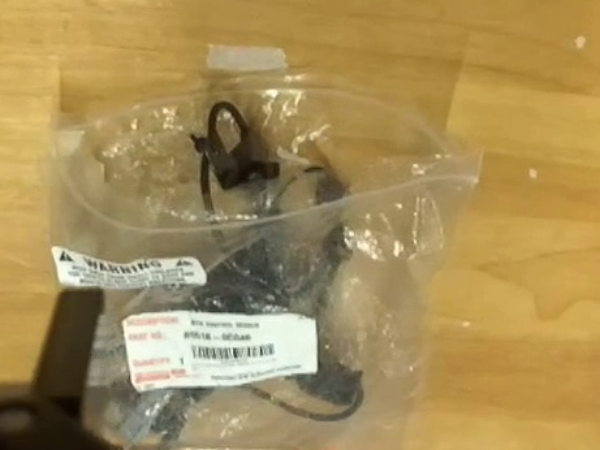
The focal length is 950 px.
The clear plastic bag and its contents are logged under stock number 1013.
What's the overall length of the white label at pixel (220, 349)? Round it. About 5 inches.
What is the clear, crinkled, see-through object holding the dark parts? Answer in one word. Bag
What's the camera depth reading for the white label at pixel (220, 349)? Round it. About 22 inches.
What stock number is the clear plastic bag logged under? Stock number 1013
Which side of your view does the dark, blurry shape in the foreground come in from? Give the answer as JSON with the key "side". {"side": "left"}
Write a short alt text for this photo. A clear plastic bag with printed labels and dark cabled parts inside lies on a wood-grain surface.
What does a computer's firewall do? Filters network traffic
